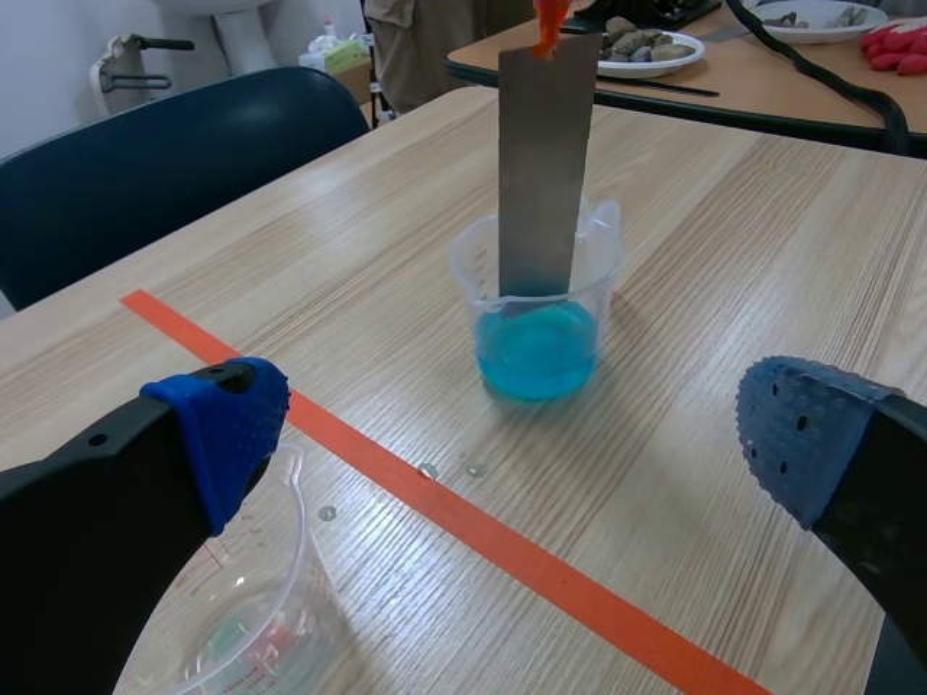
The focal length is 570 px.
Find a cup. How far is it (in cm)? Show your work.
Position in the image: (539, 343)
Opposite edges: (469, 315), (610, 293)
Size in pixels = √((610 − 469)² + (315 − 293)²) = 143 px
Real size ≈ 7.7 cm
Depth = focal length × real size ÷ size in pixels = 570 × 7.7 ÷ 143 = 30.7 cm
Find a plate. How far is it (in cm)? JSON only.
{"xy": [632, 71], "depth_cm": 70.6}
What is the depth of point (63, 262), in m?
0.539
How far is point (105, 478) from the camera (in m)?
0.070
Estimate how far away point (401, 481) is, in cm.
31.1
